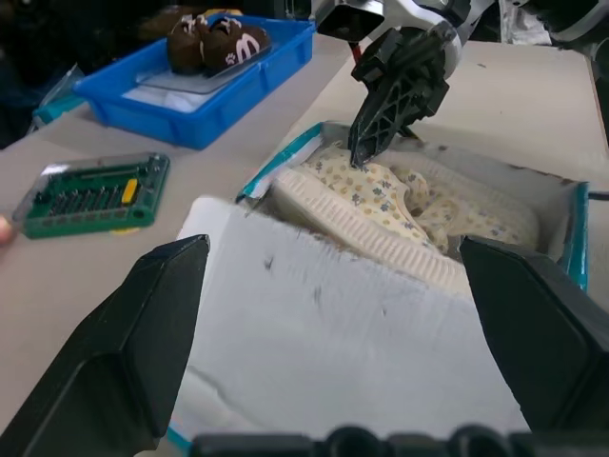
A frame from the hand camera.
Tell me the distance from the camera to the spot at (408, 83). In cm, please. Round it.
27 cm
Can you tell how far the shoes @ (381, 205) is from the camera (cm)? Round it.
27 cm
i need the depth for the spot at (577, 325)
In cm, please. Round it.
6 cm
